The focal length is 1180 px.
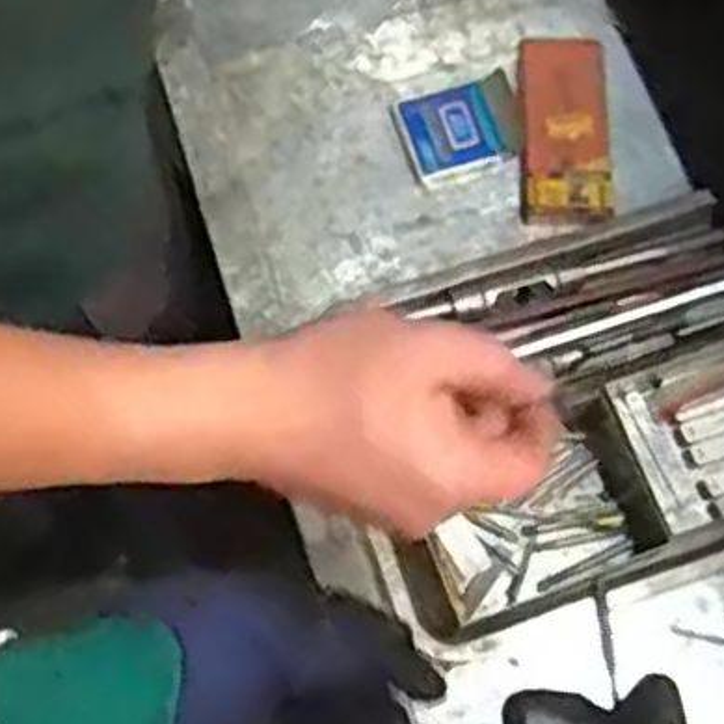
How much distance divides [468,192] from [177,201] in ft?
0.788

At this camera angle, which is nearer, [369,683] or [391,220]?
[369,683]

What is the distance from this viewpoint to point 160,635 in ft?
1.347

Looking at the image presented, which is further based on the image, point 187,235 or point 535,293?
point 535,293

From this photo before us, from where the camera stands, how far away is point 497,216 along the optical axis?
85.4cm

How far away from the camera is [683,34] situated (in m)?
0.870

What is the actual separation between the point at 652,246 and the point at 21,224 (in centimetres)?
44.5

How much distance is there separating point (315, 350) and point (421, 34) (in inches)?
22.46

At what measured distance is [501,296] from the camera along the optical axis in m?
0.819

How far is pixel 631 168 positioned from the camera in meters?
0.859

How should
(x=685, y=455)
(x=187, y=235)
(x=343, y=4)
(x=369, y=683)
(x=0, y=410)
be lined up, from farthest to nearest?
1. (x=343, y=4)
2. (x=685, y=455)
3. (x=187, y=235)
4. (x=369, y=683)
5. (x=0, y=410)

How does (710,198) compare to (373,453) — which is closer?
(373,453)

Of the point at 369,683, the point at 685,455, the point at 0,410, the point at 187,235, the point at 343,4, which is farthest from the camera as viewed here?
the point at 343,4

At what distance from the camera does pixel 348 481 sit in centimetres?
40.1

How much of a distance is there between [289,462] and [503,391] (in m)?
0.084

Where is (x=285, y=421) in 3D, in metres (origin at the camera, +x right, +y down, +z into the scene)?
(-0.025, 0.020, 0.394)

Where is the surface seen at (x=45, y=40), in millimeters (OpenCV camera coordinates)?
(-139, -141, 523)

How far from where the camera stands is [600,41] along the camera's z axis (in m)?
0.901

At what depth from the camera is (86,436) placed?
0.381 meters

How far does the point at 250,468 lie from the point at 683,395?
0.474 m

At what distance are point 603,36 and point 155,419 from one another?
642mm

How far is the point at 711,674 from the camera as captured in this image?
75.9 cm

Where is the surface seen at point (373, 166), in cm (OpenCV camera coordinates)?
(0.8, -14.4, 87.1)
